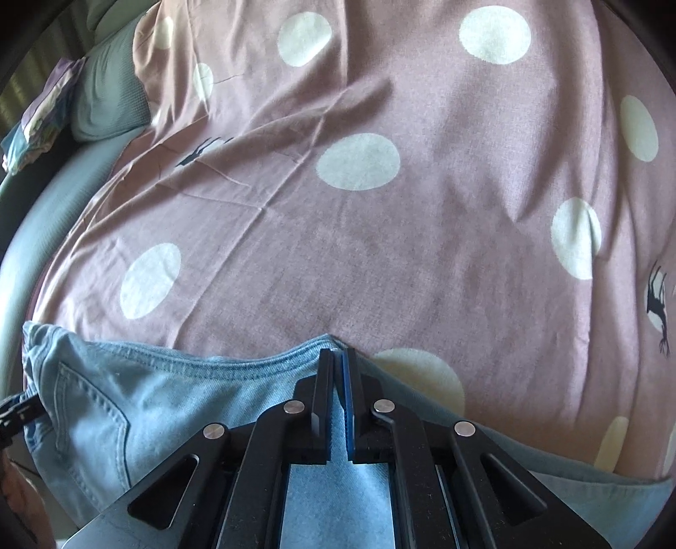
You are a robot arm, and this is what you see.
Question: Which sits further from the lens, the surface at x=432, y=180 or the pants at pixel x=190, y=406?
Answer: the surface at x=432, y=180

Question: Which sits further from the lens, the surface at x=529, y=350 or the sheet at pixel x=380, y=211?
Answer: the sheet at pixel x=380, y=211

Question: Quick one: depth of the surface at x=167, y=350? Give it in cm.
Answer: ~11.8 cm

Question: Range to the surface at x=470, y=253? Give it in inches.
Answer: ~5.8 in

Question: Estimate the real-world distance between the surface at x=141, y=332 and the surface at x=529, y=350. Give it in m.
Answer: ~0.242 m

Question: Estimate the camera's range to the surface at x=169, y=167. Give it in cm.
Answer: ~23.8 cm

